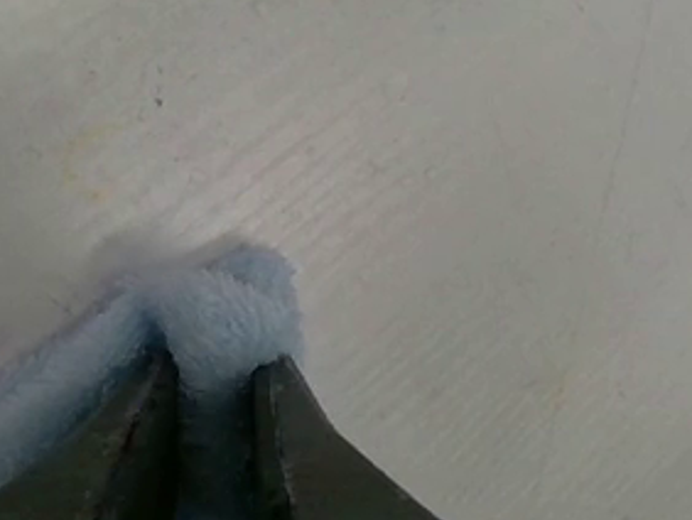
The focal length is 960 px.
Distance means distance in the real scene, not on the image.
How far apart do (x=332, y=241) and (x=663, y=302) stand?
0.263 ft

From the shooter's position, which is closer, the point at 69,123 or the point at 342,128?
the point at 69,123

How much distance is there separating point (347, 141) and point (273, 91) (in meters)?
0.016

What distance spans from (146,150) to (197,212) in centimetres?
1.3

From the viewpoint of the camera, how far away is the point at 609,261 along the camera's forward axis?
196mm

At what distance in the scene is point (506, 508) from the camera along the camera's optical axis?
194 mm

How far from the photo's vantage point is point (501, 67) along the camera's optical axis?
0.176m

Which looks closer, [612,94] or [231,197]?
[231,197]

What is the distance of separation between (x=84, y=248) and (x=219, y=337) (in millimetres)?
25

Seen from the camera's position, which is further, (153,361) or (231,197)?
(231,197)

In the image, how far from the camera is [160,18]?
14.5 centimetres

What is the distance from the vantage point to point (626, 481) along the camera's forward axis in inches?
8.21

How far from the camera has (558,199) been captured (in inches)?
7.39

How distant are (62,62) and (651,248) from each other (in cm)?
12.5

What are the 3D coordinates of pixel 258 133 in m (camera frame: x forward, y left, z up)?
(0.156, 0.014, 0.021)

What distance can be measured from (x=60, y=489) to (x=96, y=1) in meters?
0.079

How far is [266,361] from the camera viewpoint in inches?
5.48

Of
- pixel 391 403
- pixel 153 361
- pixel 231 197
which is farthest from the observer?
pixel 391 403

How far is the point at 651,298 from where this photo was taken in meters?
0.203

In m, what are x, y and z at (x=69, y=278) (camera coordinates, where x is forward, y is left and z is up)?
(0.145, 0.043, -0.003)

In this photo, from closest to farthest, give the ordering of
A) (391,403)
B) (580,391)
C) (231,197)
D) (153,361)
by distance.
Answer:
(153,361) → (231,197) → (391,403) → (580,391)

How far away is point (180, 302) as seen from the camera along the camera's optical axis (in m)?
0.149

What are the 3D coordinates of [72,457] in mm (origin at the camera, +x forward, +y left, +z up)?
(98, 28, -20)
